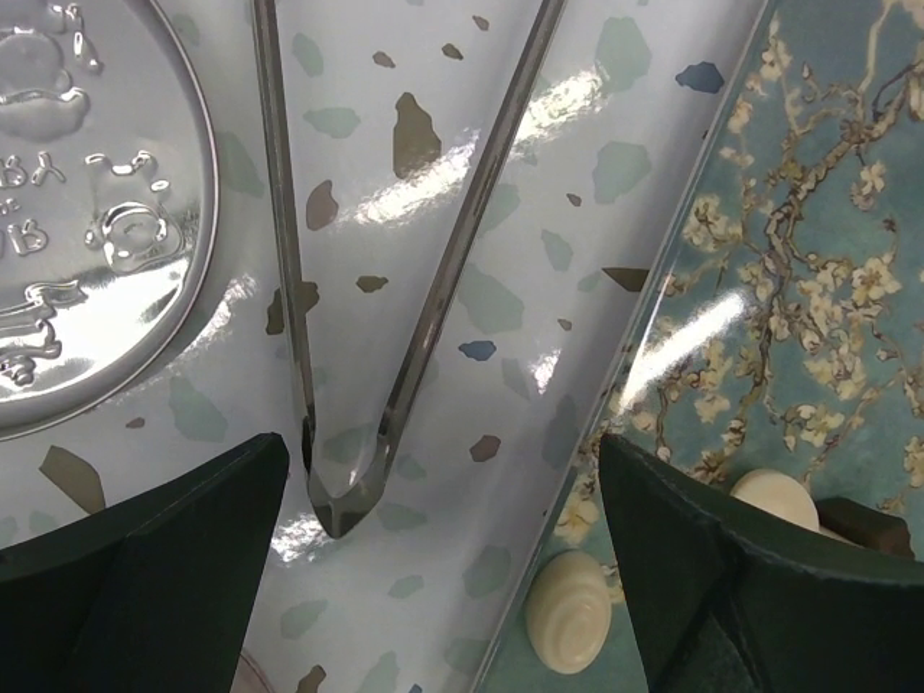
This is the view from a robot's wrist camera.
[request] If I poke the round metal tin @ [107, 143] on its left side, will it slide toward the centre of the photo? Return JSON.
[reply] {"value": "yes"}
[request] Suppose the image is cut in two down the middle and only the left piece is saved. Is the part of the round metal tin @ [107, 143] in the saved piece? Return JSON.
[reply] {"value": "yes"}
